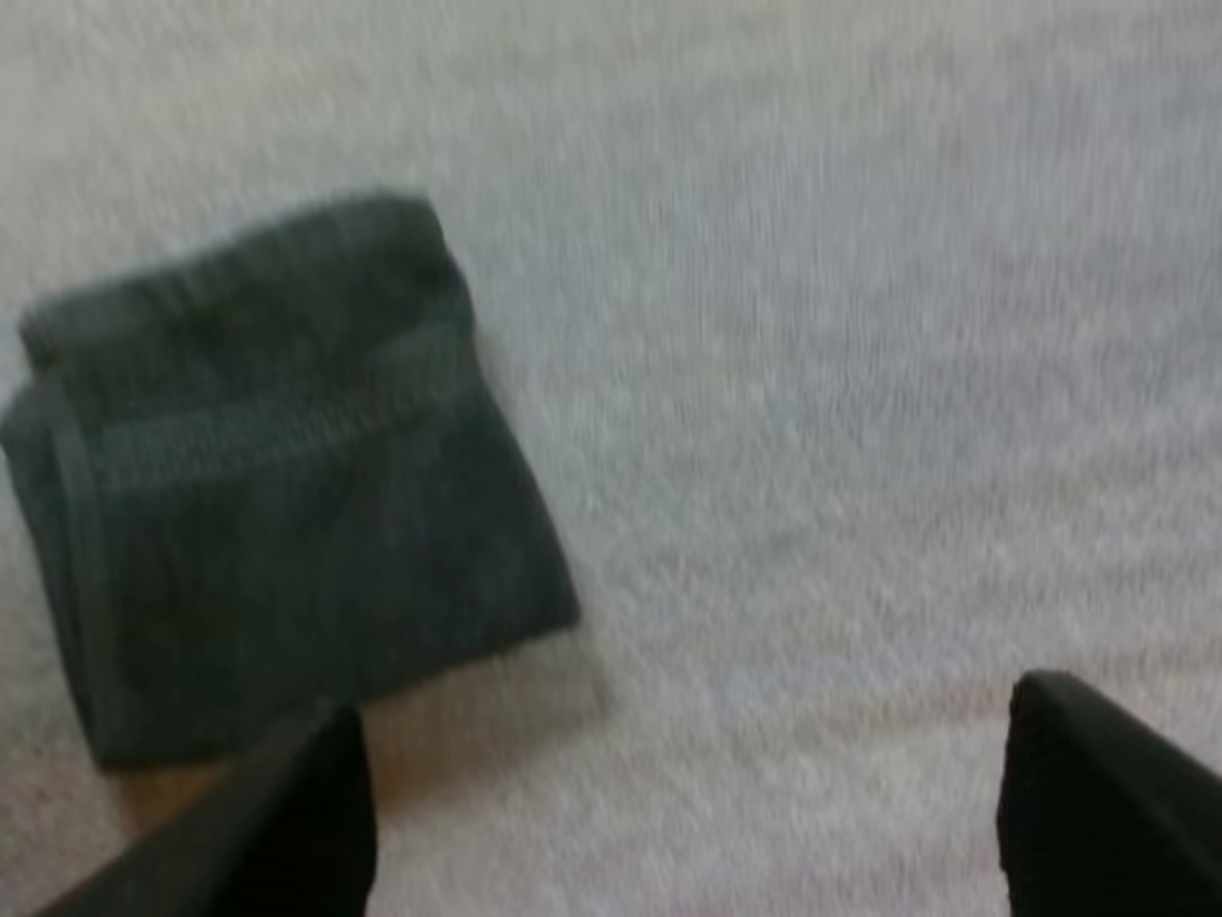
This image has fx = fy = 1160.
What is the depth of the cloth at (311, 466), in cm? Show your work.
True span ~ 13.6 cm
Edges: (42, 561), (491, 403)
Apparent span = sqrt((491 - 42)**2 + (561 - 403)**2) = 476 px
Depth = focal length * true span / apparent span = 1160 * 13.6 / 476 = 33.1 cm
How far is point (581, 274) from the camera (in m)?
0.39
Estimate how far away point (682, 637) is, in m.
0.36
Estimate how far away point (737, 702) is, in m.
0.36
